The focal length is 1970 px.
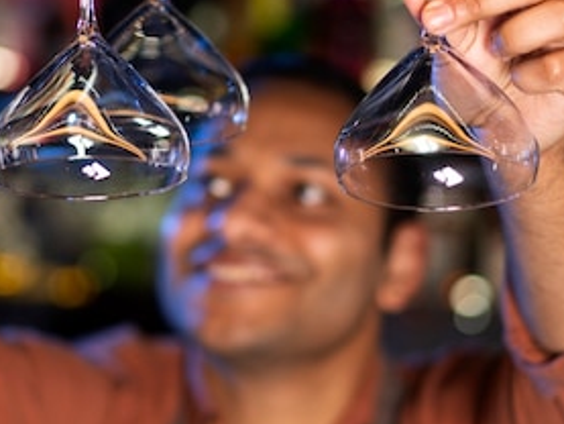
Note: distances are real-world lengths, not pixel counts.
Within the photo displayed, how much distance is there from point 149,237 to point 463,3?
2.64 metres

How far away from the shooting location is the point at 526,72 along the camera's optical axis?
3.94 feet

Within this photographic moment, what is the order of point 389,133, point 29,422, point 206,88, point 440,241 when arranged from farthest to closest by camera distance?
point 440,241
point 29,422
point 206,88
point 389,133

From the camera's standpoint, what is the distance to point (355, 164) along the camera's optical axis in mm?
1098

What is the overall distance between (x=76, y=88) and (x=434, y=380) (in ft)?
4.13

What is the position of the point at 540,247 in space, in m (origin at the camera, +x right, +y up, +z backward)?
(0.21, -0.03, -1.62)

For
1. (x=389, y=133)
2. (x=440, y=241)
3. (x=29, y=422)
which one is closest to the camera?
(x=389, y=133)

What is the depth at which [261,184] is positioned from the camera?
2287mm

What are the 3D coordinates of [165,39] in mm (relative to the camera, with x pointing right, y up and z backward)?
(-77, 114, -1303)

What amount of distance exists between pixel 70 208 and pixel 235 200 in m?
1.48

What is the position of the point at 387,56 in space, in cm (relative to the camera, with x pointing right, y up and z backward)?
(19, 28, -356)

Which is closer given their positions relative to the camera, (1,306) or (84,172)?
(84,172)

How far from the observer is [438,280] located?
11.6ft

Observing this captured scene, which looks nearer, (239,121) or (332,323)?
(239,121)

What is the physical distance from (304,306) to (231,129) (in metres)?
0.91

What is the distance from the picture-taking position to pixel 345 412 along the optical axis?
2309 mm

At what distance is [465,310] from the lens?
352 centimetres

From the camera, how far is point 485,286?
11.5ft

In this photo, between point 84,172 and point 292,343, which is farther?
point 292,343

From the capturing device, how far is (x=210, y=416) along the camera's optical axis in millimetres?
2288

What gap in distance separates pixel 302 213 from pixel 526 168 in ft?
3.86

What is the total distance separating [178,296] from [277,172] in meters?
0.19

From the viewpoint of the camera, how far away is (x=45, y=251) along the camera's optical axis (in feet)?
12.4
